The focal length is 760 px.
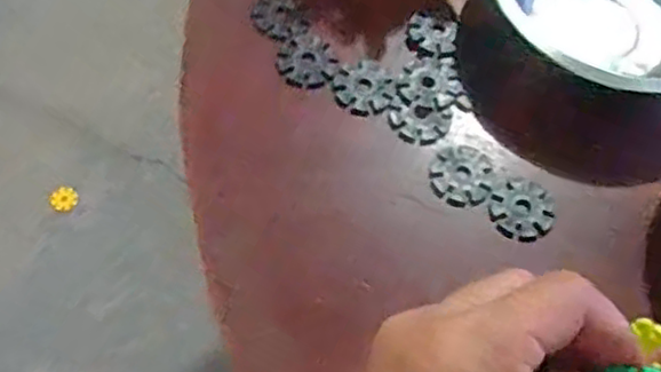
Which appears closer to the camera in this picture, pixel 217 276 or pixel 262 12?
pixel 217 276

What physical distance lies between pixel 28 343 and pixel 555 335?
30.07 inches

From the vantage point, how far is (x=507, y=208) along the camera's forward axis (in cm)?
36.0

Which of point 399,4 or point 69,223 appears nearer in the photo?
point 399,4

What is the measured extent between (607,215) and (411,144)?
0.337 feet

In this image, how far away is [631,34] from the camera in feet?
1.384

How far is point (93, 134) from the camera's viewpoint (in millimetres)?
970

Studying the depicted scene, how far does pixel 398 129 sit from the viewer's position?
377 mm

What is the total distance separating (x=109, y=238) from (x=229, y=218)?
606 millimetres

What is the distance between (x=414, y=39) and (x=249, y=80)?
9.1 centimetres

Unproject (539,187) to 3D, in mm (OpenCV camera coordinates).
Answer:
(103, 1, 368)

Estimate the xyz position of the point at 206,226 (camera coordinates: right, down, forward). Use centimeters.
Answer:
(-5.6, 1.8, 34.9)

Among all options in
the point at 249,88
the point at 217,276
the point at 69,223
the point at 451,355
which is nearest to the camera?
the point at 451,355

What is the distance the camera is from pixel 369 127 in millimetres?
377

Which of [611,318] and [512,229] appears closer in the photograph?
[611,318]

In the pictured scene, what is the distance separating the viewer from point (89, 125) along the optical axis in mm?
976

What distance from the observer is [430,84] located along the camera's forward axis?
38.8 cm

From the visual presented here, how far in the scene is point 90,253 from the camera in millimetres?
905

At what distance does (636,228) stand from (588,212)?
2.5 cm

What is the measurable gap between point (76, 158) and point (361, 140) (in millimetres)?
669

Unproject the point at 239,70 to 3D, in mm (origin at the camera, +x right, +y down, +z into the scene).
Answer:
(-45, -58, 383)

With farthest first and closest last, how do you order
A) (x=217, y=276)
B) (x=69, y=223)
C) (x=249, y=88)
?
1. (x=69, y=223)
2. (x=249, y=88)
3. (x=217, y=276)

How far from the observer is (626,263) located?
0.353 m
